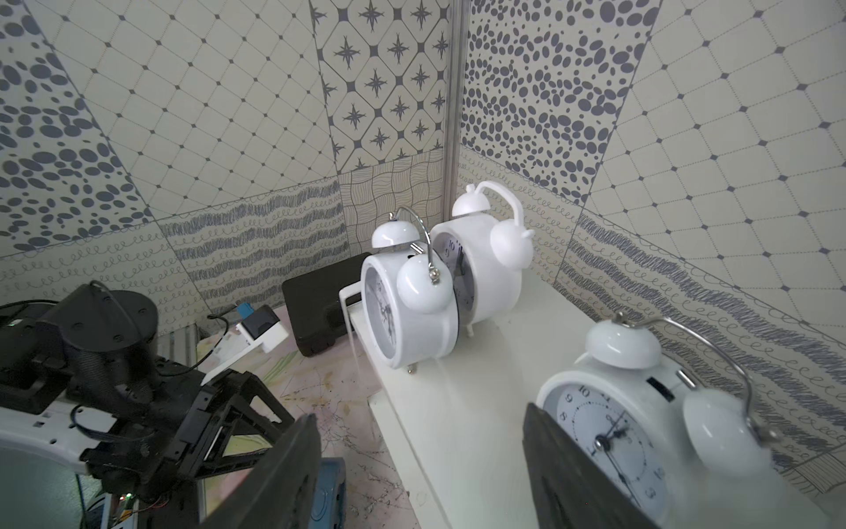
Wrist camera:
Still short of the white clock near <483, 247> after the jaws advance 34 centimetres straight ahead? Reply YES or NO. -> NO
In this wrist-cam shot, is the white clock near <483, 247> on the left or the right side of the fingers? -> Right
